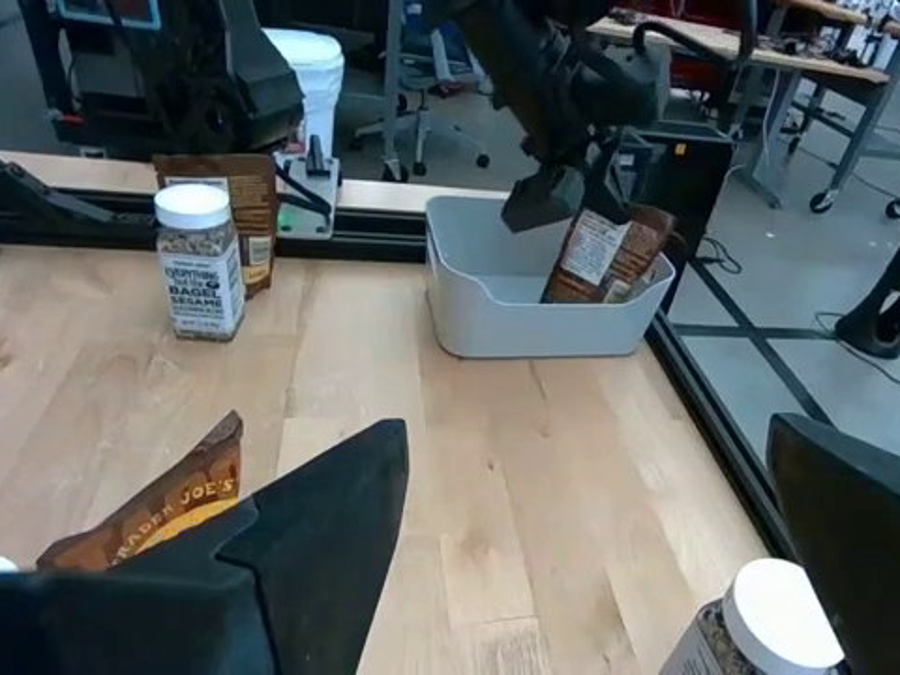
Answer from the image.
If you ran np.fliplr on the photo, which side would the white-lidded jar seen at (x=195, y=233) appear on, left or right?
[A] right
[B] left
A
In a re-render with exponential distance fog, which would show stronger contrast, the white-lidded jar or the brown packet seen at (x=192, y=494)?
[A] the white-lidded jar
[B] the brown packet
B
To bring the camera into contact with one of the brown packet seen at (x=192, y=494) or the white-lidded jar, which needs more travel?
[A] the white-lidded jar
[B] the brown packet
A
